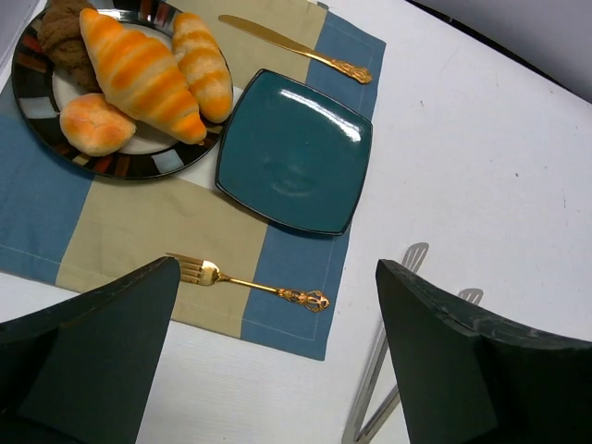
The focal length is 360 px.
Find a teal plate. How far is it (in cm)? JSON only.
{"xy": [294, 148], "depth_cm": 45.3}
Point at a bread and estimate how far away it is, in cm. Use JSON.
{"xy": [141, 79], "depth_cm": 34.0}
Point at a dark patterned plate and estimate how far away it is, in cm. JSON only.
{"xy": [43, 88], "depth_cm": 37.7}
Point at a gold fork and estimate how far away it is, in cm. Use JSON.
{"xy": [198, 272], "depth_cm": 40.6}
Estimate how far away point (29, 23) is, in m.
0.375
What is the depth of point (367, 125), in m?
0.488
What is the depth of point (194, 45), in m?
0.397
